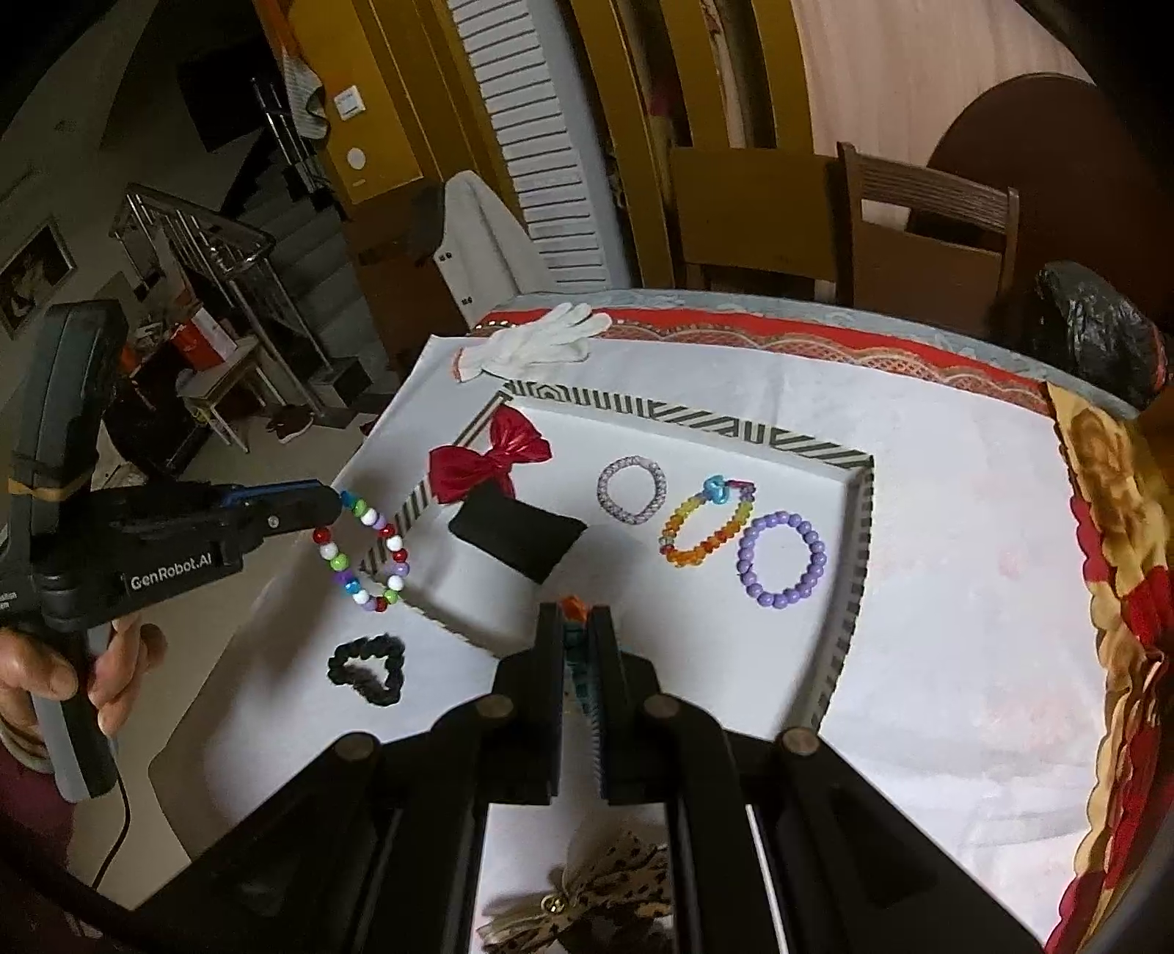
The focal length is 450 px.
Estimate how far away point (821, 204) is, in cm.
61.3
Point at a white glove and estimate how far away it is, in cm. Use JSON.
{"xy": [536, 340], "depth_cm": 50.7}
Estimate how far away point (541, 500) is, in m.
0.364
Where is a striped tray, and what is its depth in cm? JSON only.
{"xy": [855, 573], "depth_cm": 23.6}
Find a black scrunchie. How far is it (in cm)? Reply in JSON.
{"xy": [367, 670], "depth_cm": 30.5}
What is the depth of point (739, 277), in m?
0.874
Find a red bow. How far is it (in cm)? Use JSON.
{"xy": [492, 463], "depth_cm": 37.6}
